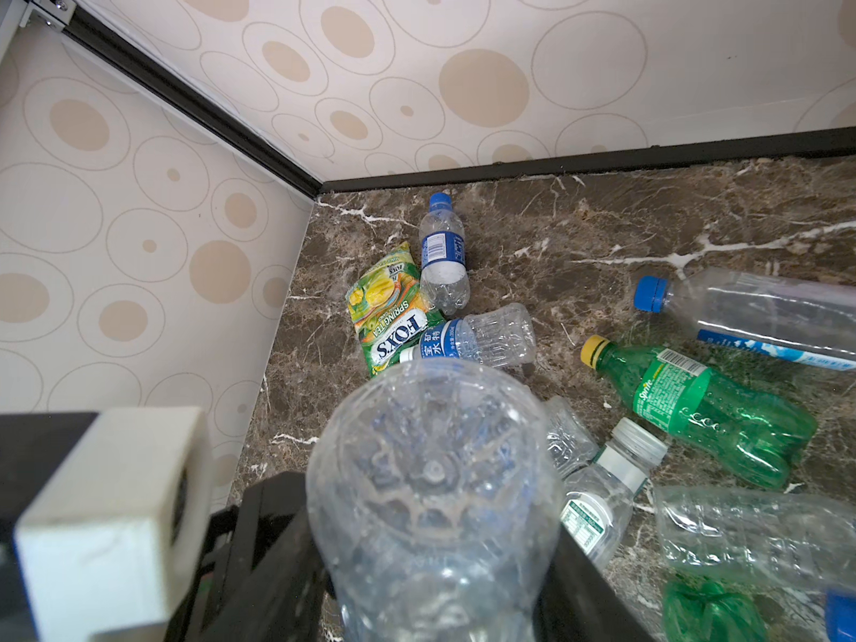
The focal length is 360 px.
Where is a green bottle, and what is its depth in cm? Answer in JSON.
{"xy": [747, 426], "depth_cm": 24.9}
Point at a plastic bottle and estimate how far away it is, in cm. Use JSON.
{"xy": [804, 322], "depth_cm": 25.8}
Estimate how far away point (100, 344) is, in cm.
51.9
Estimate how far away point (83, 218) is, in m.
0.49
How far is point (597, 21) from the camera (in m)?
0.31
